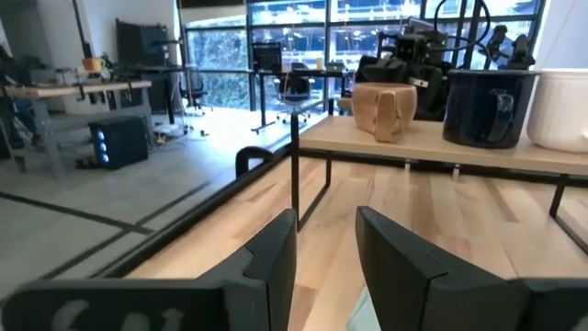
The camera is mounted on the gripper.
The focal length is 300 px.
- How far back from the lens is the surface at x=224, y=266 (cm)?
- 6.4 centimeters.
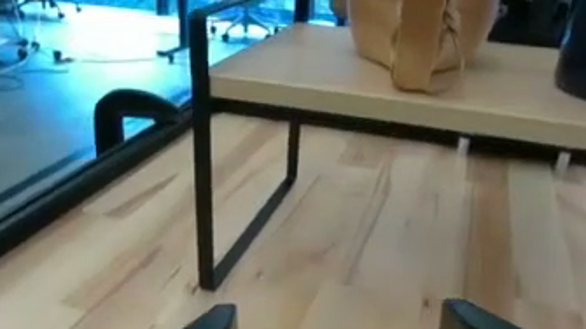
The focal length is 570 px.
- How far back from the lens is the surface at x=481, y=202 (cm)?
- 53.5 centimeters.
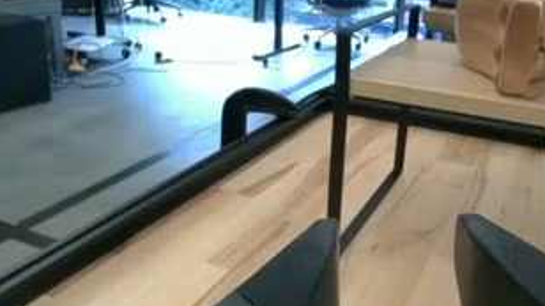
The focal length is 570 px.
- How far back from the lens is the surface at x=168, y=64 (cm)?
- 418.4 centimeters.
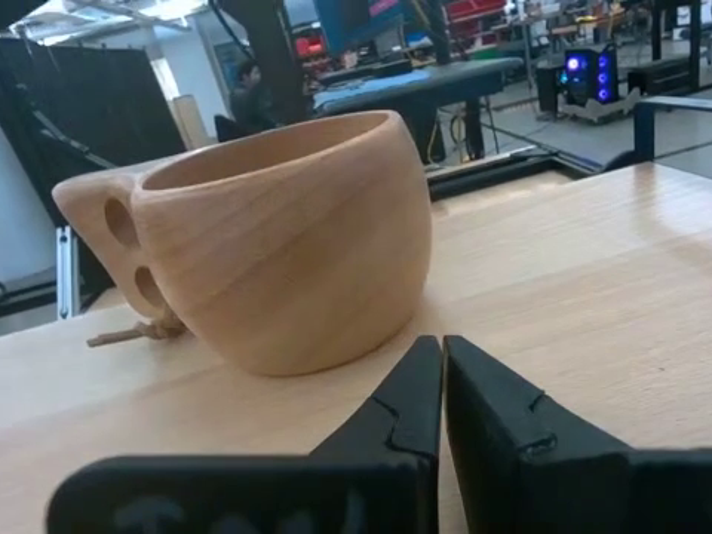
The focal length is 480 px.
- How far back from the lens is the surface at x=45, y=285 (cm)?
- 77.0 centimeters.
